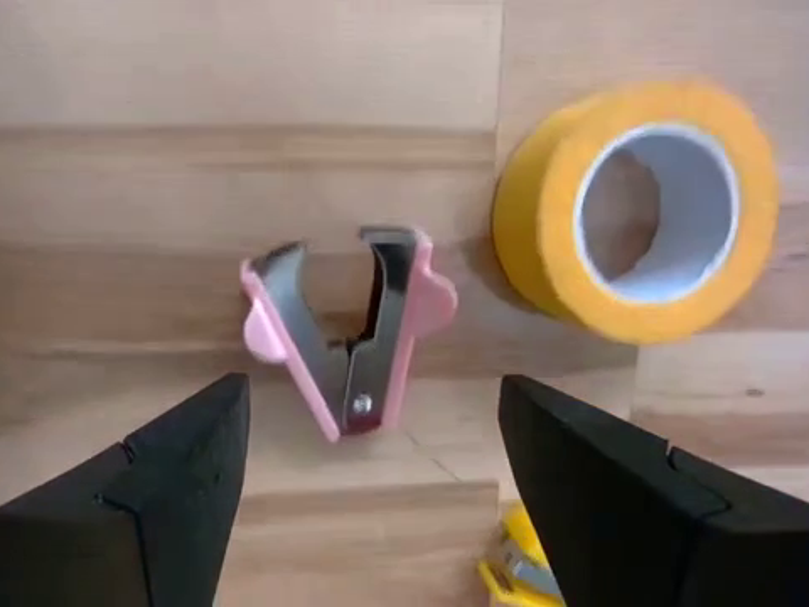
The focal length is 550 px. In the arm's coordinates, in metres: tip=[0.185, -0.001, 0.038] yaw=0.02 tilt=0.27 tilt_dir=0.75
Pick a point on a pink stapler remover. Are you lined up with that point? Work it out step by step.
Pink stapler remover: pixel (375, 363)
Spot straight below the gripper: (343, 368)
Error right in the picture ≈ 0.008 m
Error up in the picture ≈ 0.000 m
Picture right, in the arm's axes = (cos(yaw), sin(yaw)) = (cos(0.02), sin(0.02)) = (1.000, 0.020)
Picture up, in the arm's axes = (-sin(yaw), cos(yaw)) = (-0.020, 1.000)
Move = error right * picture right + error up * picture up = 0.008 * (1.000, 0.020) + 0.000 * (-0.020, 1.000) = (0.008, 0.000) m
New position = tip + move = (0.185, -0.001) + (0.008, 0.000) = (0.193, -0.001) m
Length of the move = sqrt(0.008^2 + 0.000^2) = 0.008 m
Lined up (within 0.02 m)? 0.008 < 0.02, so yes
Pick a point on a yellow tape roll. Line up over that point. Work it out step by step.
Yellow tape roll: pixel (641, 213)
Spot straight below the gripper: (343, 368)
Error right in the picture ≈ 0.092 m
Error up in the picture ≈ 0.037 m
Picture right, in the arm's axes = (cos(yaw), sin(yaw)) = (cos(0.02), sin(0.02)) = (1.000, 0.020)
Picture up, in the arm's axes = (-sin(yaw), cos(yaw)) = (-0.020, 1.000)
Move = error right * picture right + error up * picture up = 0.092 * (1.000, 0.020) + 0.037 * (-0.020, 1.000) = (0.091, 0.039) m
New position = tip + move = (0.185, -0.001) + (0.091, 0.039) = (0.276, 0.038) m
Length of the move = sqrt(0.091^2 + 0.039^2) = 0.099 m
Lined up already (within 0.02 m)? 0.099 >= 0.02, so no
